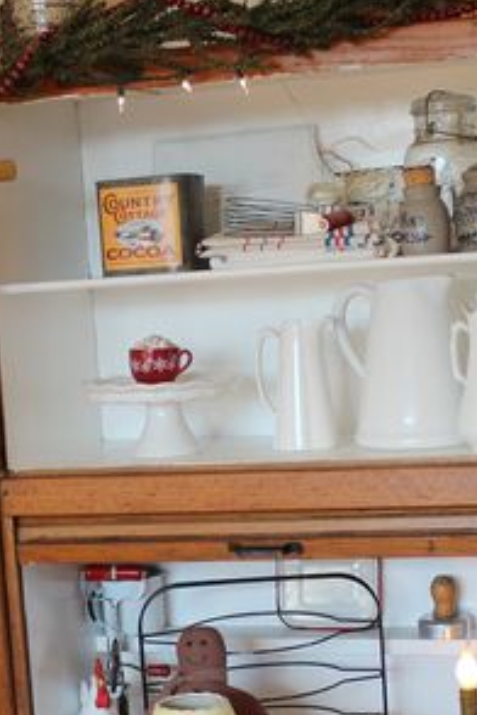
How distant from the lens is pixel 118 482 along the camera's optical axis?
6.70ft

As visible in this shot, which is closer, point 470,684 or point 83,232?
point 470,684

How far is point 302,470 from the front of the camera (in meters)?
1.96

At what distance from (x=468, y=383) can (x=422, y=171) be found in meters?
0.26

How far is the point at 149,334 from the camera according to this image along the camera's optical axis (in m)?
2.32

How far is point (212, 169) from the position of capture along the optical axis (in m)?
2.25

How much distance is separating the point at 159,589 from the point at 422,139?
697 mm

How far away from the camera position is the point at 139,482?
6.67ft

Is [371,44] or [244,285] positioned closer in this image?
[371,44]

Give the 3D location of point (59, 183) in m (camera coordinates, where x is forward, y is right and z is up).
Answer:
(2.25, -0.24, 0.23)

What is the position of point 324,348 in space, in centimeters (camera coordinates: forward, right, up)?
(210, 11, 1)

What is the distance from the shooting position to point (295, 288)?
7.37 feet

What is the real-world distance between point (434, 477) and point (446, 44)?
0.48m

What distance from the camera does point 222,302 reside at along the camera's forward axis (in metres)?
2.28

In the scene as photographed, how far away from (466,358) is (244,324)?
33 centimetres

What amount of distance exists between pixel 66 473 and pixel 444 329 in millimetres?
493

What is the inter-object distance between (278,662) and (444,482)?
0.47 meters

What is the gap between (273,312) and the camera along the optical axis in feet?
7.42

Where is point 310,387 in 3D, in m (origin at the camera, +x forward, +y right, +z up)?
(2.08, 0.09, -0.04)

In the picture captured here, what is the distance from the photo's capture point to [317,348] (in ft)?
6.84
